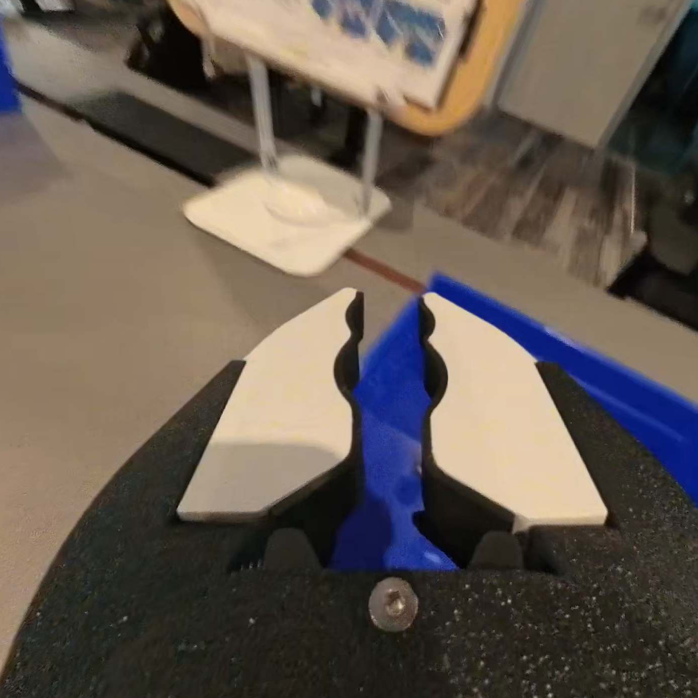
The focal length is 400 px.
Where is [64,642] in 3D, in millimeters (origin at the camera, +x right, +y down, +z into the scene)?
(-34, 35, 55)

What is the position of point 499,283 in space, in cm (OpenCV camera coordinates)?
(18.5, -8.1, 46.9)

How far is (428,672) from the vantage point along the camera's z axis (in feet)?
0.14

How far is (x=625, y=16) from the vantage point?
2.47 meters

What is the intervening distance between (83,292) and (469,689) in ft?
1.34

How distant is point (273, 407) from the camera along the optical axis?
84 millimetres

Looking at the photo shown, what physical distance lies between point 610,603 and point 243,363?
3.12 inches

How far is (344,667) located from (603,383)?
0.28 metres

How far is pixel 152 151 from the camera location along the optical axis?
533 millimetres

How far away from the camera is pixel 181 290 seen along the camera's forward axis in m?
0.39

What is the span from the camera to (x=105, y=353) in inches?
13.04

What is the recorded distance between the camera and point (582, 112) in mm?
2931

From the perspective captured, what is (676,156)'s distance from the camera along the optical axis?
9.651 feet

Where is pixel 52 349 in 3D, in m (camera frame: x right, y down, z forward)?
(-0.216, -0.002, 0.328)

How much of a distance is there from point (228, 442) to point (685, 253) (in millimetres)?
779

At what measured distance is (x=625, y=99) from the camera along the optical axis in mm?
2739

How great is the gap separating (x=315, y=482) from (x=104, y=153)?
1.909 ft
